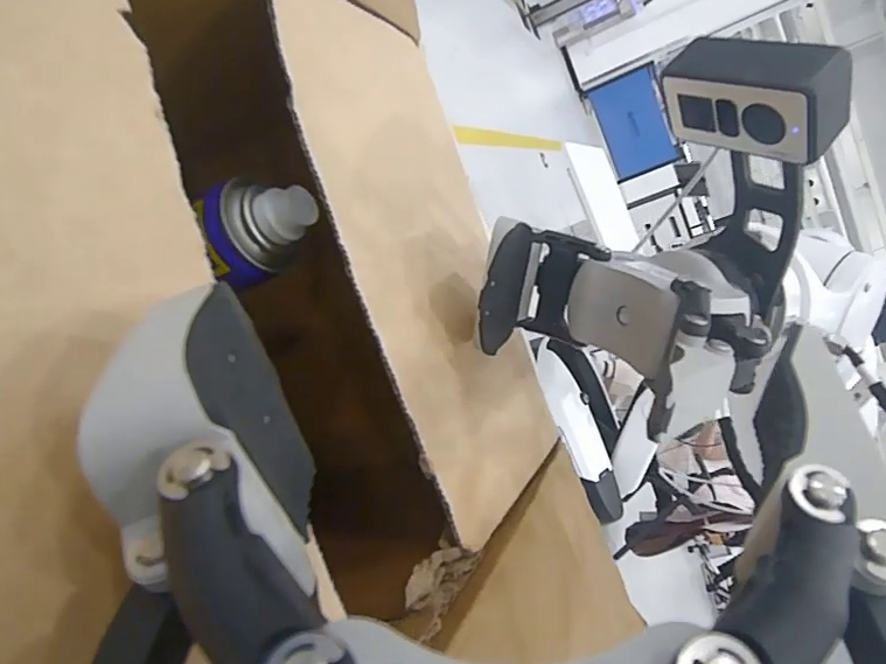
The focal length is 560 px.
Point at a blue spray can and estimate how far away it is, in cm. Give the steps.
Position in the image: (250, 230)
Edge pixels: (246, 181), (276, 272)
Apparent size = sqrt((276 - 246)^2 + (272 - 181)^2) = 96 px
True size: about 3.8 cm
Distance from the camera = focal length * true size / apparent size = 560 * 3.8 / 96 = 22.2 cm
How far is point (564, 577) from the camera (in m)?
0.253
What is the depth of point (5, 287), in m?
0.092
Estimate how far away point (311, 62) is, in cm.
20.7
